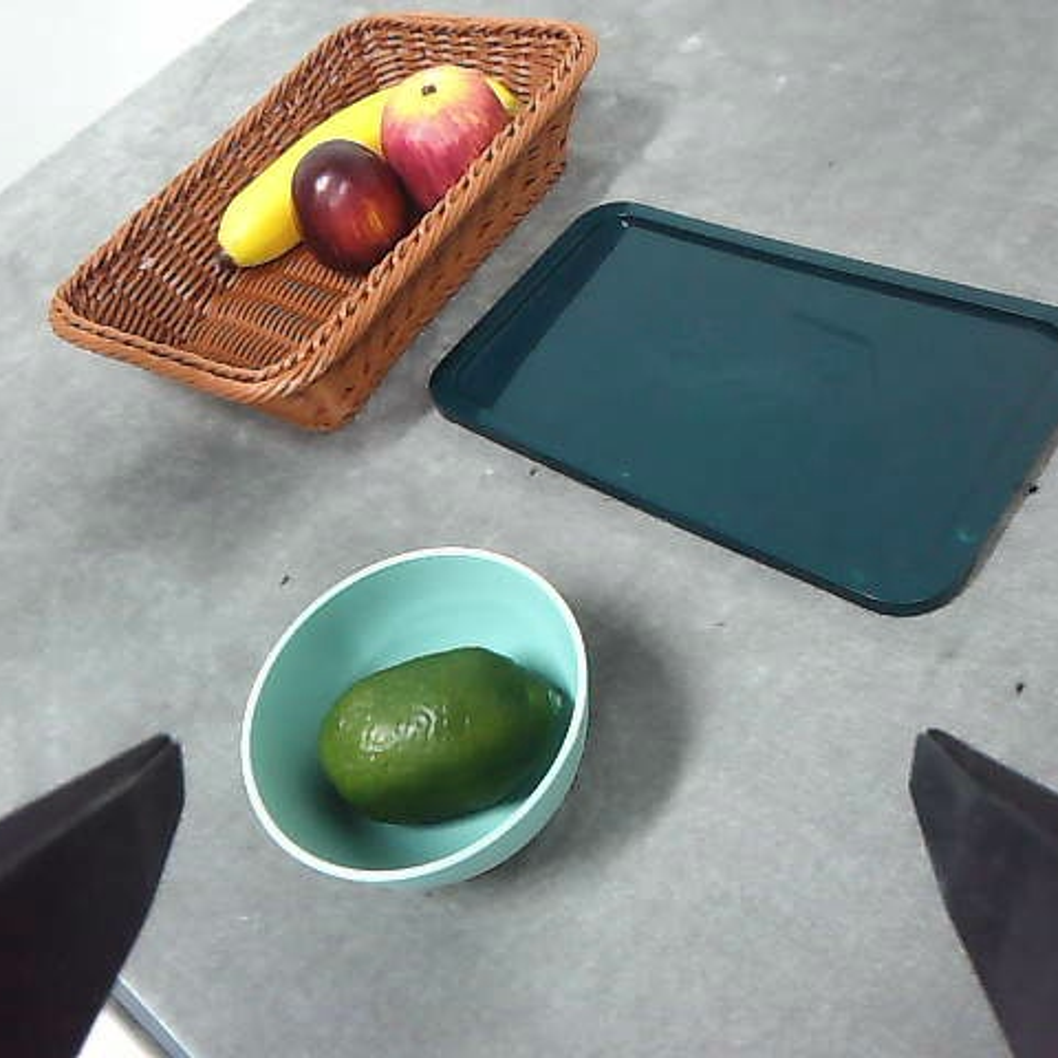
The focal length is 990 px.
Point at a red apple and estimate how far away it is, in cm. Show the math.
Pixel: (444, 115)
Endpoints: (394, 168), (479, 75)
Apparent size = √((479 − 394)² + (168 − 75)²) = 126 px
Actual size ≈ 6.5 cm
Distance = focal length × actual size ÷ apparent size = 990 × 6.5 ÷ 126 = 51.1 cm
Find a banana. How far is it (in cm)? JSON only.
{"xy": [256, 232], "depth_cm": 54.7}
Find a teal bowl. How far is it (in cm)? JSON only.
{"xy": [413, 605], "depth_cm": 37.6}
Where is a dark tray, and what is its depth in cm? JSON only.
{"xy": [834, 417], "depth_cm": 42.1}
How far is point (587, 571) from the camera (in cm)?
40.9
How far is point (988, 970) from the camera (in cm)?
10.6
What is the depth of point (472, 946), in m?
0.33
